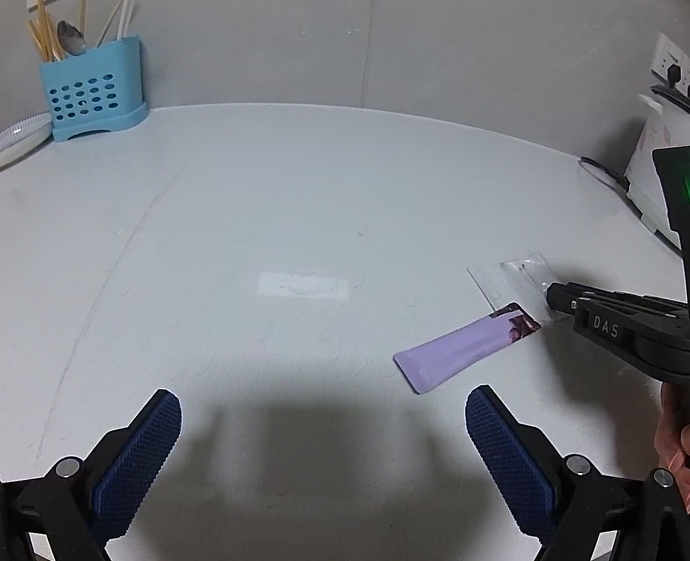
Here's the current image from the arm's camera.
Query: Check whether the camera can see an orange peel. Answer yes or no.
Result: no
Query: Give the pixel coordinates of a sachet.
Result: [464, 349]
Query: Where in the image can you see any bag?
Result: [510, 279]
